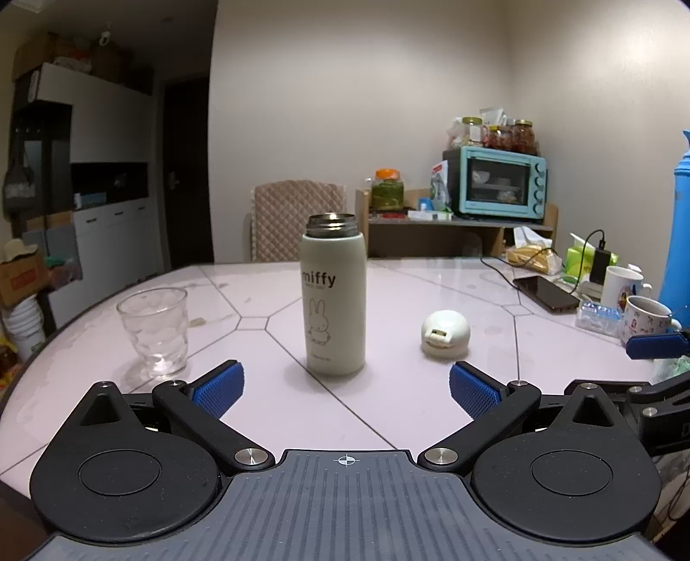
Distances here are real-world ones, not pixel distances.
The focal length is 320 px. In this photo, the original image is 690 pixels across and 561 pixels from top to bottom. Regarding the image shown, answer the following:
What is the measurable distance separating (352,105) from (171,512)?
1621 mm

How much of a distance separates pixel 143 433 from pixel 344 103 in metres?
1.60

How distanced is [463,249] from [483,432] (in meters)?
1.50

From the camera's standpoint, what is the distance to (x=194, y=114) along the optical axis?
2.61m

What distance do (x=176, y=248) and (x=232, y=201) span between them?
6.307ft

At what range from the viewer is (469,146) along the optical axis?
3.912 feet

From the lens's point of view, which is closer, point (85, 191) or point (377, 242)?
point (377, 242)

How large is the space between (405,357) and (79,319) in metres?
0.57

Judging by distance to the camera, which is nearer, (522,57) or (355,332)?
(355,332)

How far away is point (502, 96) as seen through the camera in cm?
137.6

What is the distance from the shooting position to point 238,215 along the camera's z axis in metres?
1.52

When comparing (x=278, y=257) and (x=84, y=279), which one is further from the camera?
(x=84, y=279)

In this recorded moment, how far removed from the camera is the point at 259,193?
1.35 m

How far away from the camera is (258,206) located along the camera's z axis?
1359mm

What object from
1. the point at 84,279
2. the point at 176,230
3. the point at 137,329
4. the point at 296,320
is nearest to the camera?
the point at 137,329

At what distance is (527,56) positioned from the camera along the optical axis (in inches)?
45.34

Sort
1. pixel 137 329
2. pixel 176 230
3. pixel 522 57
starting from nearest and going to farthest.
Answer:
1. pixel 137 329
2. pixel 522 57
3. pixel 176 230

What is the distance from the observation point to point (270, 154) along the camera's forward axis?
144.3cm

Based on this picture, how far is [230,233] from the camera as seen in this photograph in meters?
1.55

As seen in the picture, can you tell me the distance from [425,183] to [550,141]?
2.203ft

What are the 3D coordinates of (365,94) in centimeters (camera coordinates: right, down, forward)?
(9.3, -92.0, 137.1)

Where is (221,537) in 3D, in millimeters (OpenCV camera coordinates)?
(-21, 42, 39)

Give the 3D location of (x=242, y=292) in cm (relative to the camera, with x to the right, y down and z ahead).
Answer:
(-19.7, 1.6, 58.8)
